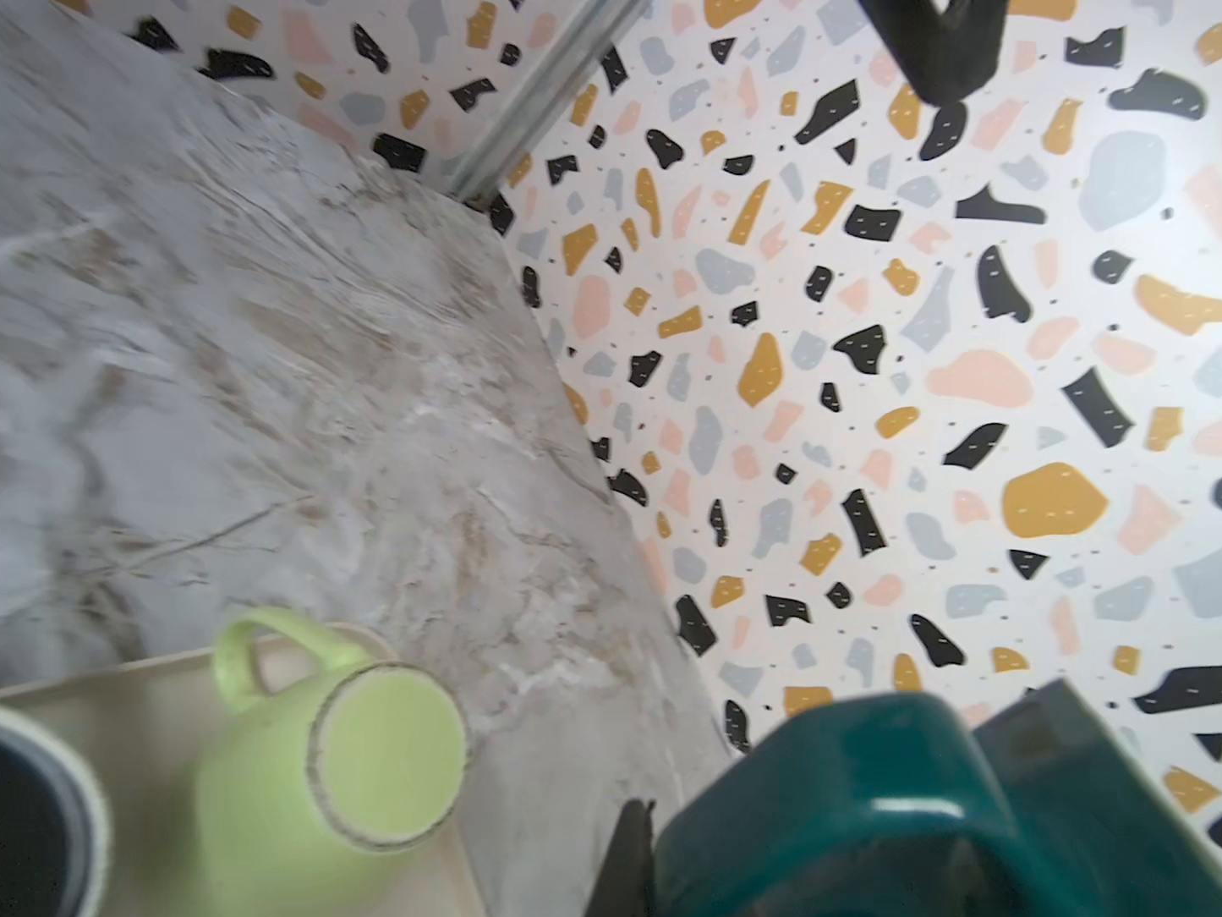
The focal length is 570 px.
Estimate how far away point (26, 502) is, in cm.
23.0
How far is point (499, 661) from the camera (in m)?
0.375
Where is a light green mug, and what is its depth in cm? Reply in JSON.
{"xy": [315, 798], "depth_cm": 16.7}
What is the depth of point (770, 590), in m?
0.544
